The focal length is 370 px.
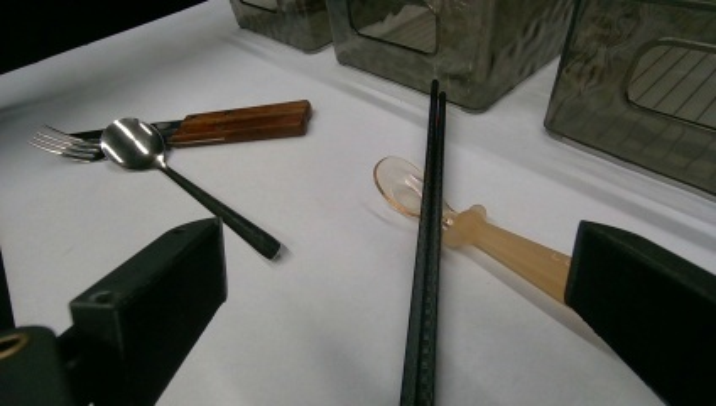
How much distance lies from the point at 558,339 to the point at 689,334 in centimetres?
7.8

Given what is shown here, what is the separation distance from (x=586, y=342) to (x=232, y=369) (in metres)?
0.134

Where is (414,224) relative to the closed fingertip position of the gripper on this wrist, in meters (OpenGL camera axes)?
(0.019, -0.004, -0.069)

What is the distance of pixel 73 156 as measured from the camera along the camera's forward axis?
269 millimetres

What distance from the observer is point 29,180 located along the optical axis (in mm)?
268

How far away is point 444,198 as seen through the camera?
19.1 cm

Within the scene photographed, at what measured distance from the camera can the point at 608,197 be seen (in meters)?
0.175

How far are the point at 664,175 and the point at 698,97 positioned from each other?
0.041m

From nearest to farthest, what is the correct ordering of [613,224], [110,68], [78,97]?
1. [613,224]
2. [78,97]
3. [110,68]

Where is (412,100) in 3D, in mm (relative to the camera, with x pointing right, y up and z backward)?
(39, 72, -258)

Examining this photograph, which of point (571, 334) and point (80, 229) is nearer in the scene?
point (571, 334)

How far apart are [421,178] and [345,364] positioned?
4.16 inches

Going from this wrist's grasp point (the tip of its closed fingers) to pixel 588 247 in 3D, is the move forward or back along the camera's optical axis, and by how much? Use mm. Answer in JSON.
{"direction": "back", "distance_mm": 30}

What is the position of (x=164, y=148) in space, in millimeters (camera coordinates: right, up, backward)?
(-138, 39, -261)

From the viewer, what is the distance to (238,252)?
0.611 feet

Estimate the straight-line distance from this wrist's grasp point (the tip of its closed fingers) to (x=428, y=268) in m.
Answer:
0.050

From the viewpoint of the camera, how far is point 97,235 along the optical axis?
0.698 ft

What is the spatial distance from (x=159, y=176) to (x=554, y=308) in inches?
9.41

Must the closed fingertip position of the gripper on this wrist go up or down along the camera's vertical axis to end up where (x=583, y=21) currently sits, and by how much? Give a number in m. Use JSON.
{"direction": "up", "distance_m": 0.090}

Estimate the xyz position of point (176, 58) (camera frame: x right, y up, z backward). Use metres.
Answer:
(-0.194, 0.155, -0.390)

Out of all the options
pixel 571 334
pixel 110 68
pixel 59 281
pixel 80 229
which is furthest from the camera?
pixel 110 68

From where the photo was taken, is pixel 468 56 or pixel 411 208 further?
pixel 468 56

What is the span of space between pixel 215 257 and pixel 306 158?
0.156 meters

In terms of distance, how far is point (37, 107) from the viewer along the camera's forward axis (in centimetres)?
35.9

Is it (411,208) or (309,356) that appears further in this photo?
(411,208)

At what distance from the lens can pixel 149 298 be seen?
0.061 m

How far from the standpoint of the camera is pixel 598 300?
0.081 metres
